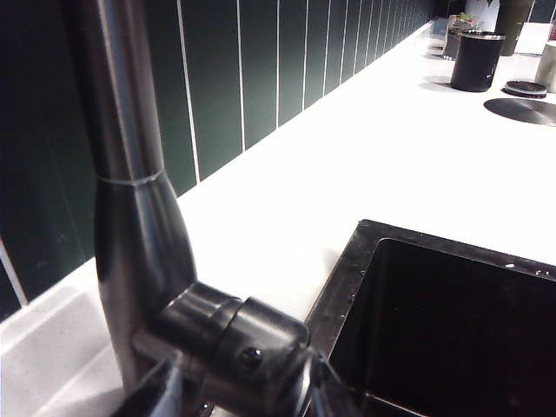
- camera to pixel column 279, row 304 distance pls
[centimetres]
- Roughly 29.3 centimetres.
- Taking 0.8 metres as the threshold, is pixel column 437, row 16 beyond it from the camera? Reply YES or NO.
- YES
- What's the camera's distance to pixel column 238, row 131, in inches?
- Estimated at 14.7 inches.
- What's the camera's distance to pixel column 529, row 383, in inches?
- Roughly 14.2 inches from the viewpoint.
